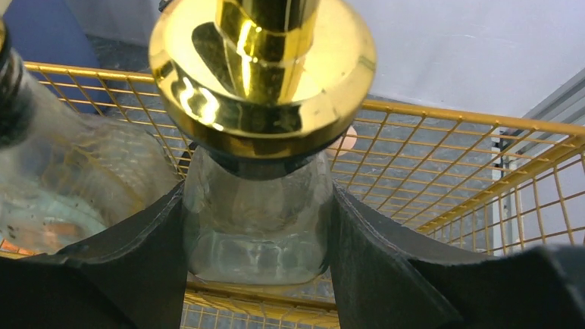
Operator: If the true camera distance of the bottle at (258, 205) were mistakenly recorded as the distance of the gold spout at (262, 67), would the recorded value for the gold spout be too low or too high?
Robot: too high
Operator: If a photographer sorted just the gold spout and the bottle at (258, 205) into near and far layers, would the bottle at (258, 205) go in the foreground or the background?
Robot: the background
Operator: Which of the bottle at (258, 205) or the gold spout survives longer if the picture is cropped downward from its top?
Robot: the bottle
